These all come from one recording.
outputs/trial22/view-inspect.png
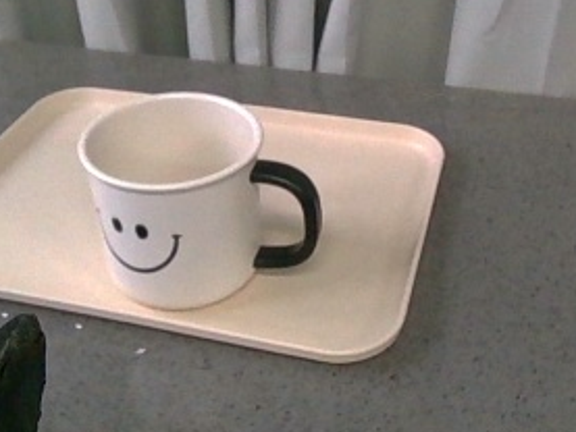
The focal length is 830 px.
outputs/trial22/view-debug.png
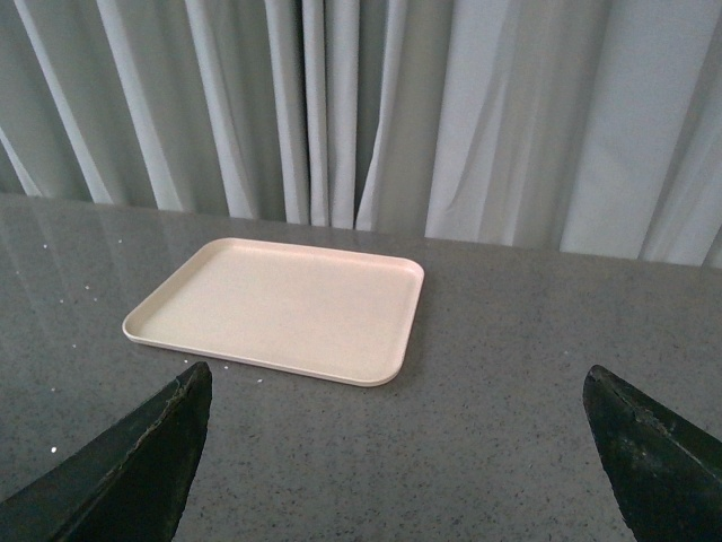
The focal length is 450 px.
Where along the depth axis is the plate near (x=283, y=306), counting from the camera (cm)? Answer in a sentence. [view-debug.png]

The estimated depth of the plate near (x=283, y=306) from the camera is 53.0 centimeters.

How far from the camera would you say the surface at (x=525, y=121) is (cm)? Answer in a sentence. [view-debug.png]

The surface at (x=525, y=121) has a depth from the camera of 54.4 centimeters.

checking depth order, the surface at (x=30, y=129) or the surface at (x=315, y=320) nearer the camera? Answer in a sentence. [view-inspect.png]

From the camera's viewpoint, the closer of the surface at (x=30, y=129) and the surface at (x=315, y=320) is the surface at (x=315, y=320).

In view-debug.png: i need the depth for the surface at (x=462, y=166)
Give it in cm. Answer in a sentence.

The z-distance from the camera to the surface at (x=462, y=166) is 57.6 centimeters.

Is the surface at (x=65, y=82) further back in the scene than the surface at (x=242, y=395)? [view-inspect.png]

yes

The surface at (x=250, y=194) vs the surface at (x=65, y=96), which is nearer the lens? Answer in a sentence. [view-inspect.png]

Depth-wise, of the surface at (x=250, y=194) and the surface at (x=65, y=96), the nearer is the surface at (x=250, y=194).

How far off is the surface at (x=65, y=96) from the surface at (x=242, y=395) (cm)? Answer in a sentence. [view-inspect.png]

The surface at (x=65, y=96) lies at a distance from the surface at (x=242, y=395) of about 33.4 centimeters.

